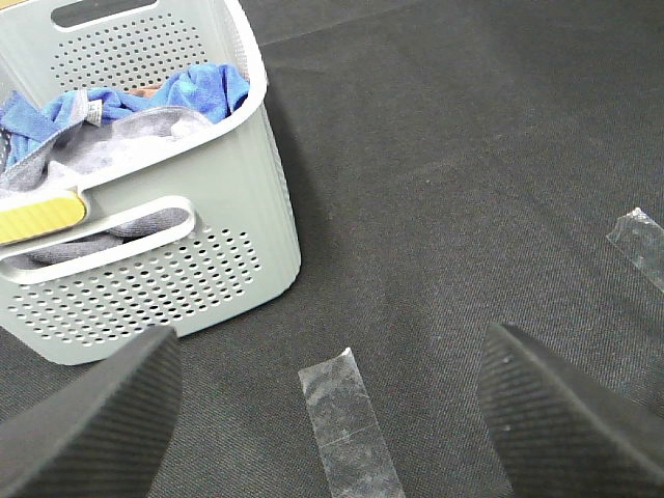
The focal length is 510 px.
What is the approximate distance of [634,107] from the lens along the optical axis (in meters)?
0.54

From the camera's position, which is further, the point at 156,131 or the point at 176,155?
the point at 156,131

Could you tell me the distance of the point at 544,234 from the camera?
17.67 inches

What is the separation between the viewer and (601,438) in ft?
0.24

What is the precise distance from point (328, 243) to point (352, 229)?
27 mm

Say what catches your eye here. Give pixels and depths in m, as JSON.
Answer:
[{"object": "bright blue cloth", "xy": [208, 91], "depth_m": 0.514}, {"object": "grey towel", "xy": [121, 142], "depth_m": 0.470}, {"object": "grey perforated basket", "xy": [176, 280], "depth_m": 0.375}]

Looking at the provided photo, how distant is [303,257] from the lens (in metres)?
0.47

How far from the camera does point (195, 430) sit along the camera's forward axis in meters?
0.38

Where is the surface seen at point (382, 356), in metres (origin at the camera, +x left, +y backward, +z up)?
(-0.040, -0.397, -0.101)

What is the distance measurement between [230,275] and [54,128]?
0.857 feet

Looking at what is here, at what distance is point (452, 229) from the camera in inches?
18.42

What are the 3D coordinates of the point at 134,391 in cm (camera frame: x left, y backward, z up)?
(3.6, -9.4, -3.0)

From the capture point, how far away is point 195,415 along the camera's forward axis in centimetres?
38.8

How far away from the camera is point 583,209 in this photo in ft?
1.51

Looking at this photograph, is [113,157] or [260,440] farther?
[113,157]

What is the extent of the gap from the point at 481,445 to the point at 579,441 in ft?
0.97

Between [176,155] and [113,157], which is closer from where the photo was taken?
[176,155]

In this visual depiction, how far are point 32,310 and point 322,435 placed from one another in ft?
0.72
